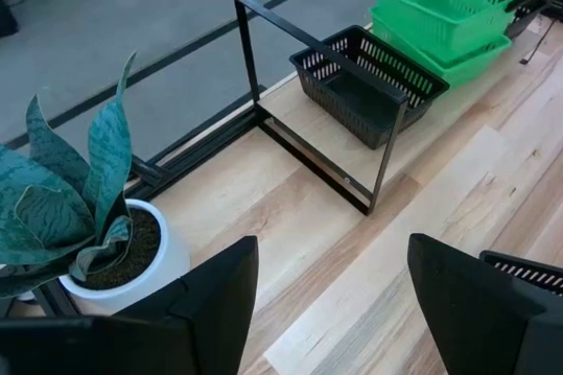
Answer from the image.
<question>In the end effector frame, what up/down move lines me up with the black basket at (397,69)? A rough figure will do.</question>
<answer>Up: 55mm.</answer>
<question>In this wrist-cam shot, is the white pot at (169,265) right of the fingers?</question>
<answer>No.</answer>
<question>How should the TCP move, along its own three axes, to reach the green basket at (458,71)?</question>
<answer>Right: 172mm, up: 53mm, forward: 323mm.</answer>
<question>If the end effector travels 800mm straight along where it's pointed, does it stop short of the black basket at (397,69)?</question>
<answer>No.</answer>
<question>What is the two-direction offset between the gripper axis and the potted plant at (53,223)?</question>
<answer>Left: 175mm, down: 40mm.</answer>
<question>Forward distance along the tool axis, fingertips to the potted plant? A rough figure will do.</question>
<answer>105mm.</answer>
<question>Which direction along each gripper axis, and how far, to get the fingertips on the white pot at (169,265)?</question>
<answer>Left: 135mm, down: 118mm, forward: 177mm.</answer>
